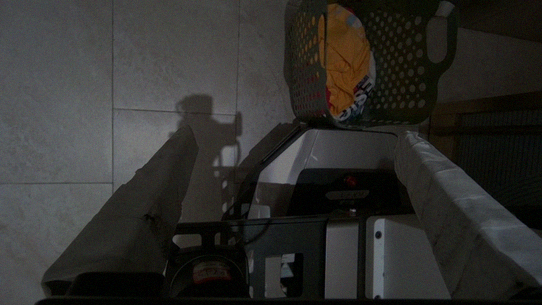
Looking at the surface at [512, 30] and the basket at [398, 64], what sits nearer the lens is the basket at [398, 64].
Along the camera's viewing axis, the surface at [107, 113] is 72cm out.
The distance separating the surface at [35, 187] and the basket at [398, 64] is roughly 97cm.
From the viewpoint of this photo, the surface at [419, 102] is 65cm away.
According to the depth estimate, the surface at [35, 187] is 68cm from the camera.
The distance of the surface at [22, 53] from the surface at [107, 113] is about 23cm.
